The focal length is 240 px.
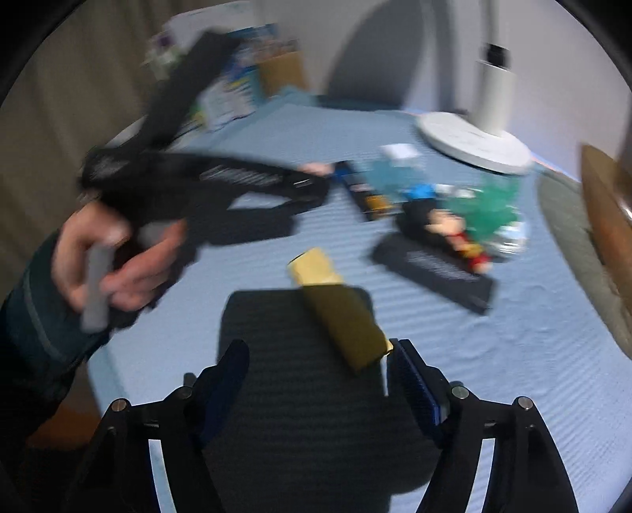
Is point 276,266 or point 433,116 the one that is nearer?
point 276,266

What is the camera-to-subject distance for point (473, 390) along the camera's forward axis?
0.321 ft

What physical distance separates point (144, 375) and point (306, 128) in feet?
1.103

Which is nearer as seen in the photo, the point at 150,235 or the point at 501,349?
the point at 501,349

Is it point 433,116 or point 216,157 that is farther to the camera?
point 433,116

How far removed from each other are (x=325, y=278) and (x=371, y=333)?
0.124ft

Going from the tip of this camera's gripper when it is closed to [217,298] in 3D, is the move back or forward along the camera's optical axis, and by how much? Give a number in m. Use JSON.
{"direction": "forward", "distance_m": 0.028}

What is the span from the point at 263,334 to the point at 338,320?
0.157 feet

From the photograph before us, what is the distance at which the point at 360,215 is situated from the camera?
17.8 cm

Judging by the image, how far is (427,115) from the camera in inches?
9.78

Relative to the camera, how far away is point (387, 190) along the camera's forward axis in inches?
6.72

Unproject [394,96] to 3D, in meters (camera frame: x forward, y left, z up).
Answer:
(0.326, -0.135, 0.324)

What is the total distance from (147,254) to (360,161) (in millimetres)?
206

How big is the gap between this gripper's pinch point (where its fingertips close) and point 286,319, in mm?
27

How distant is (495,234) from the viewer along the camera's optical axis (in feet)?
0.372

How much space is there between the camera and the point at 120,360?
0.457 ft

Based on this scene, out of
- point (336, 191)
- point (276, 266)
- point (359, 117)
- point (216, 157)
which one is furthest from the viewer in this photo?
point (359, 117)

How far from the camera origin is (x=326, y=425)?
0.103 metres

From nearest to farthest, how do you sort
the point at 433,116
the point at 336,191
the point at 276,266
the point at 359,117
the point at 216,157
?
the point at 216,157 < the point at 276,266 < the point at 336,191 < the point at 433,116 < the point at 359,117

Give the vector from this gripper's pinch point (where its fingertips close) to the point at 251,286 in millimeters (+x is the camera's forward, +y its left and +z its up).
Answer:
(29, 46, 31)

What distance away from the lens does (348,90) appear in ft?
1.216

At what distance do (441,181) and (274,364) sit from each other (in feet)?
0.658

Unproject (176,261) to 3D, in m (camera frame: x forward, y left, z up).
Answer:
(0.188, 0.125, 0.015)

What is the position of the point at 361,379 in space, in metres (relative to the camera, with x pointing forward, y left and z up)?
(0.114, -0.021, -0.051)

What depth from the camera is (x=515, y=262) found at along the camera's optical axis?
13.2cm

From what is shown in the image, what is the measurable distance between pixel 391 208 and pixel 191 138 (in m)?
0.467

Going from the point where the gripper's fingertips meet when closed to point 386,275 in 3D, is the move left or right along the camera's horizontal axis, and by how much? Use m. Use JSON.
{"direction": "right", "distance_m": 0.041}
